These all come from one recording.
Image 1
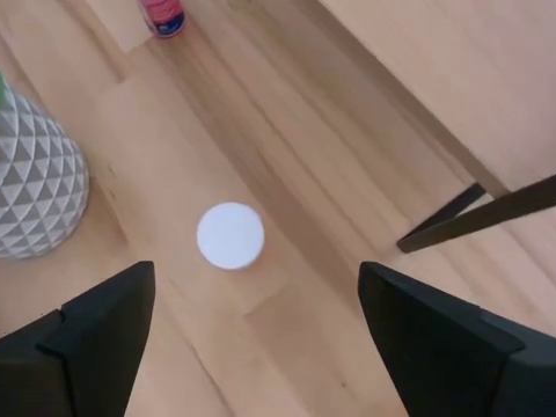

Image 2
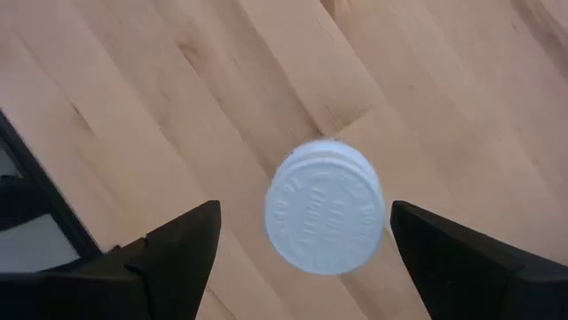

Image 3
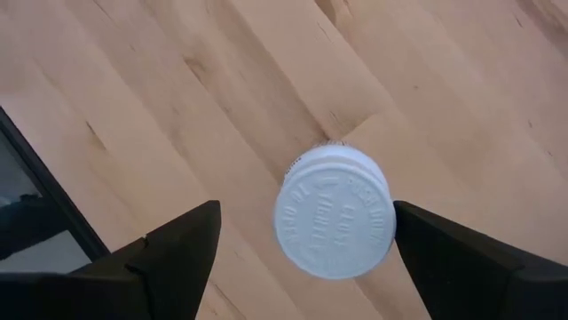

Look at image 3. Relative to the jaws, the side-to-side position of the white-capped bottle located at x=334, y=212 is 7mm to the right.
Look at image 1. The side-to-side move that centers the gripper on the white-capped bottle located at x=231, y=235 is 7mm to the left.
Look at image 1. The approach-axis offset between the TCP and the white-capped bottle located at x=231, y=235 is 132mm.
